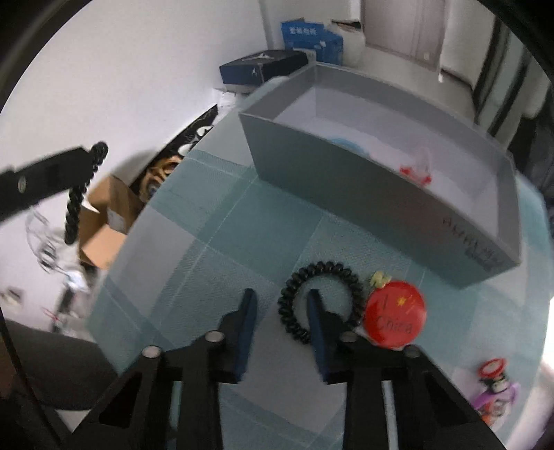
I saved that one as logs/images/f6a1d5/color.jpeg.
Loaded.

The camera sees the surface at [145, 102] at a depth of five hundred fifty-eight millimetres.
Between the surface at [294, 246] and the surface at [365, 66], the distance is one thousand six hundred fifty-six millimetres.
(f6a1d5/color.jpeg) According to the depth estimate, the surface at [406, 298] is one hundred ten millimetres from the camera.
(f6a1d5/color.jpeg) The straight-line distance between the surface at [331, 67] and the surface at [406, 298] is one hundred seventy-nine millimetres.
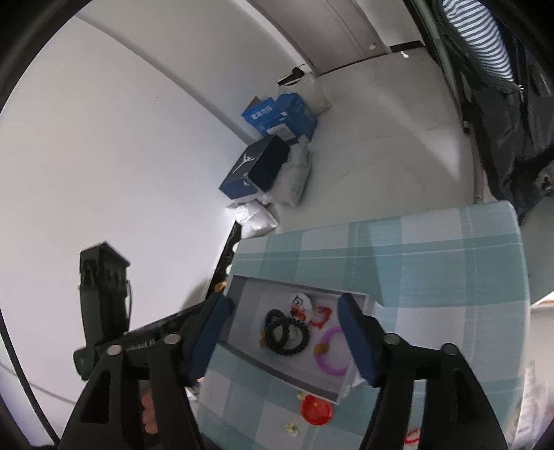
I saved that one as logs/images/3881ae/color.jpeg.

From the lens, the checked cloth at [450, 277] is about one hundred sixty-two millimetres away.
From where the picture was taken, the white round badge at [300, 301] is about two hundred forty-nine millimetres away.
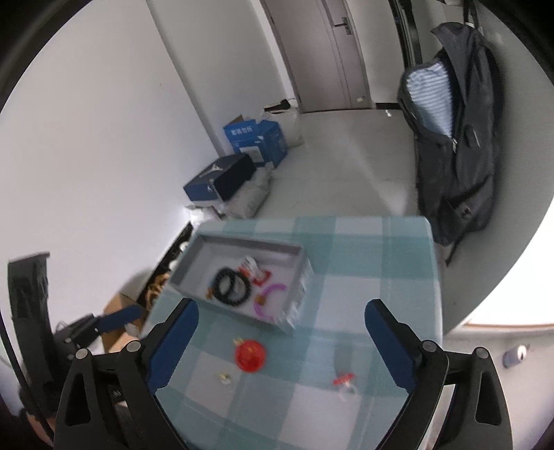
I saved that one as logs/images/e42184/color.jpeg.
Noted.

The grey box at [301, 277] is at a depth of two hundred forty-one millimetres.
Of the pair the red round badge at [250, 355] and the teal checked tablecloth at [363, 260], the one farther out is the teal checked tablecloth.
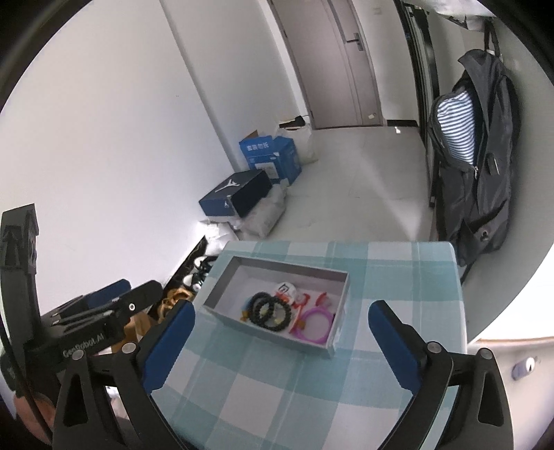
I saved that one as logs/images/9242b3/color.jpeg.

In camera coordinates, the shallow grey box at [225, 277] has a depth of three hundred thirteen millimetres.
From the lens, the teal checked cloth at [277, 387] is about two hundred twenty-two millimetres away.
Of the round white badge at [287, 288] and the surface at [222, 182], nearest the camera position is the round white badge at [287, 288].
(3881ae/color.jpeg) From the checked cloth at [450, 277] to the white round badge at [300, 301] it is one hundred seventy-four millimetres.
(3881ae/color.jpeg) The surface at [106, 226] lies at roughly six hundred seventy millimetres from the camera.
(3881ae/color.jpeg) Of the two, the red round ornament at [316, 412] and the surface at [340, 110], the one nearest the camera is the red round ornament at [316, 412].
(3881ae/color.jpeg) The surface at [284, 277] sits three hundred one millimetres from the camera.
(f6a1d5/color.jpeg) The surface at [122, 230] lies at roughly four hundred eighty-two millimetres from the camera.
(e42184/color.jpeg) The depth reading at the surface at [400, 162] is one thousand seventy-three millimetres.
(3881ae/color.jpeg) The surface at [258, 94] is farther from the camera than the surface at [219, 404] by one thousand twenty-two millimetres.
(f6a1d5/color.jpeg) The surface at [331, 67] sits one hundred twenty-seven millimetres from the camera.
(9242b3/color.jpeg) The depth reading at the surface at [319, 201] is one thousand two hundred six millimetres.
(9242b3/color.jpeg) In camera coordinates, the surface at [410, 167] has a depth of one thousand one hundred ninety-nine millimetres.
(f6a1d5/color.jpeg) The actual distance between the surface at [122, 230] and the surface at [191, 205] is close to five hundred one millimetres.
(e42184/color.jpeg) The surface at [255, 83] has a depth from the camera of one thousand four hundred ninety-four millimetres.
